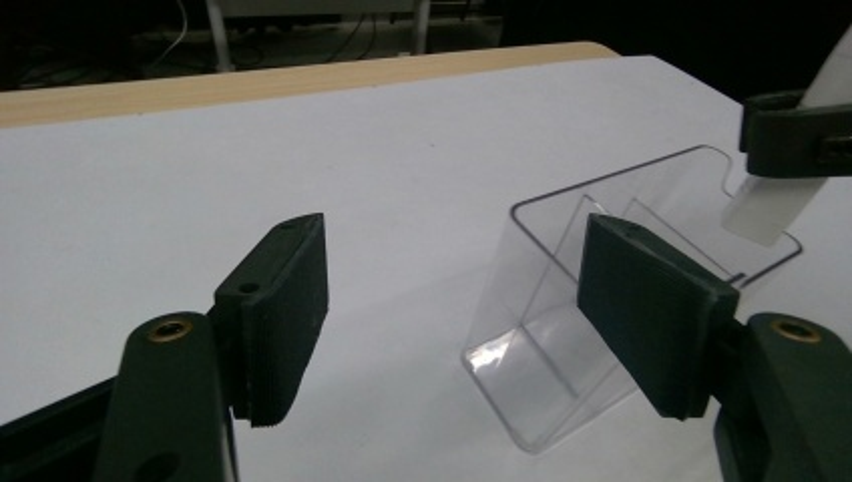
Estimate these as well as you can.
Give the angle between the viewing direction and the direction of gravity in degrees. approx. 44°
